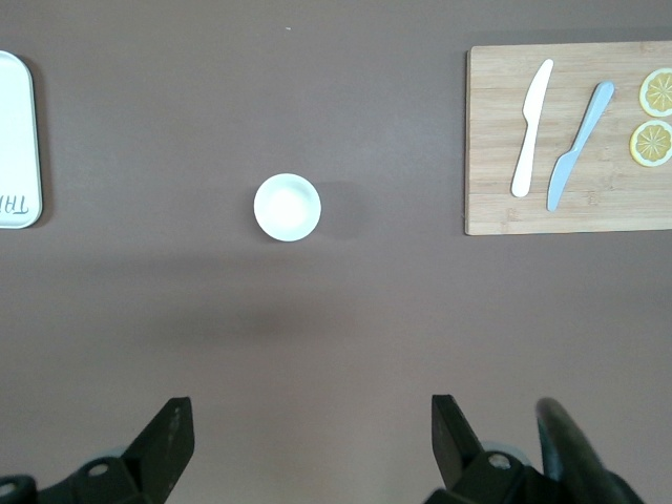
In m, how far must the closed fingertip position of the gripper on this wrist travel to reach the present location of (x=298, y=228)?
0.331

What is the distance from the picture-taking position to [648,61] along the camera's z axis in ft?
1.680

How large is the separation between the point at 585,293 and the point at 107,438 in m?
0.718

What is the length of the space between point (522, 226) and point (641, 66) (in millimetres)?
247

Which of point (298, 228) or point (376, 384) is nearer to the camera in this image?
point (298, 228)

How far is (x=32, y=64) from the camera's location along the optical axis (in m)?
0.512

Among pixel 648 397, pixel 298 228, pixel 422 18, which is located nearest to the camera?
pixel 298 228

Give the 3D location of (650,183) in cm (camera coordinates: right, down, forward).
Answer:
(41.6, -9.4, 53.6)

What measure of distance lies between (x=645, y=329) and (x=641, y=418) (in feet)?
0.454

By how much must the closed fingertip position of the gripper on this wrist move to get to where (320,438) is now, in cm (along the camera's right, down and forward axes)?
(-1.5, 21.1, 43.0)

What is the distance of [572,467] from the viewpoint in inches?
3.80

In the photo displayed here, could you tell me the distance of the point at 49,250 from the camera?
54.7cm

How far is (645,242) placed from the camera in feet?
1.832

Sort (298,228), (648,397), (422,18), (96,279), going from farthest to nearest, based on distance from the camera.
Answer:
(648,397), (96,279), (422,18), (298,228)

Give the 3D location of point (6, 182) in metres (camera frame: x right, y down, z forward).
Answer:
(-0.437, -0.094, 0.530)

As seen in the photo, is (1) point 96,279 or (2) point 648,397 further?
(2) point 648,397

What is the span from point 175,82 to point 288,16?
6.53 inches

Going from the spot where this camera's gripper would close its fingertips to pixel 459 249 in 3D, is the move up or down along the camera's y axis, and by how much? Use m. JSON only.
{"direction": "up", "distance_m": 0.066}

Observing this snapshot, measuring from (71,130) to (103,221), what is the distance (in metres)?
0.122

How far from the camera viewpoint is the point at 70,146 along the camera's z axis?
0.528 meters

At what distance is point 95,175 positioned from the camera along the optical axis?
534 millimetres

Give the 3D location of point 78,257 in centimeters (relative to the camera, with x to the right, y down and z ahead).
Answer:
(-35.4, 0.6, 54.9)

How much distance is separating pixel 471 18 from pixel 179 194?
44.2cm

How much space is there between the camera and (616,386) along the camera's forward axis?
0.590 metres

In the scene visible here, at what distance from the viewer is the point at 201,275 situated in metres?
0.555

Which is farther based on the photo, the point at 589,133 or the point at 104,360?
the point at 104,360

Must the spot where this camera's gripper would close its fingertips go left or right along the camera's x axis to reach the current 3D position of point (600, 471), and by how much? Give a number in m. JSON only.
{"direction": "right", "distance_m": 0.072}
